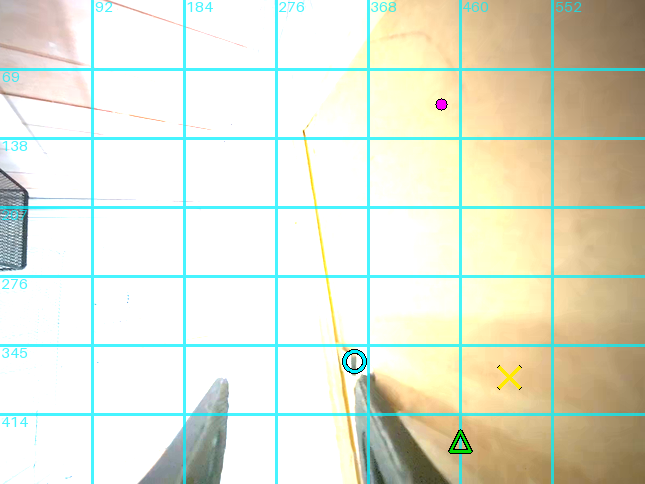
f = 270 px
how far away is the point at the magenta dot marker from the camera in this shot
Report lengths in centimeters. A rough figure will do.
7 cm
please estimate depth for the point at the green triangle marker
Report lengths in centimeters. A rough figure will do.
7 cm
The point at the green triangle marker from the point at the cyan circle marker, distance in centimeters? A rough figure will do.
4 cm
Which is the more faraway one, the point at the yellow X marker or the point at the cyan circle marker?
The point at the cyan circle marker
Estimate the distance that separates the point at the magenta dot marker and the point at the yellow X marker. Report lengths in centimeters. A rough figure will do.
6 cm
